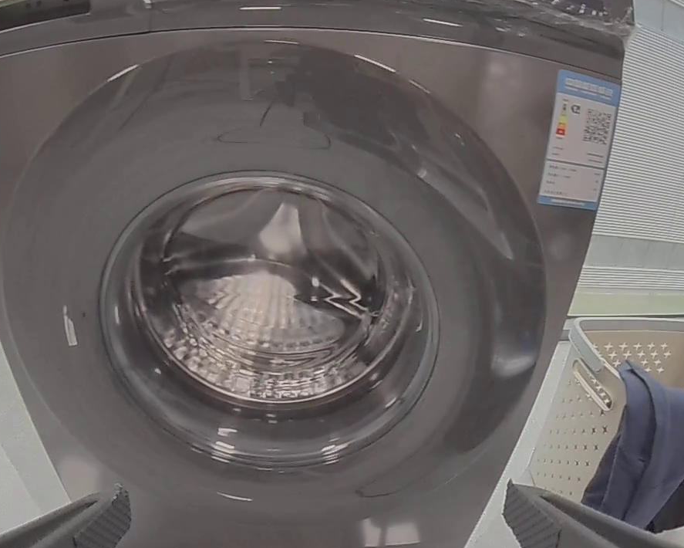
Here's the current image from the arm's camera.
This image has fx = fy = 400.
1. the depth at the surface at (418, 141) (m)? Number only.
0.292
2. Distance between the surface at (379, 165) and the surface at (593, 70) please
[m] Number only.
0.195
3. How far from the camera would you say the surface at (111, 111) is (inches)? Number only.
10.2
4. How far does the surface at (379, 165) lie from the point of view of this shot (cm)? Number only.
29.9
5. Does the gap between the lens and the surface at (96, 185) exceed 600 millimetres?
No.
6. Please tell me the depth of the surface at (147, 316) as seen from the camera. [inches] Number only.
15.5
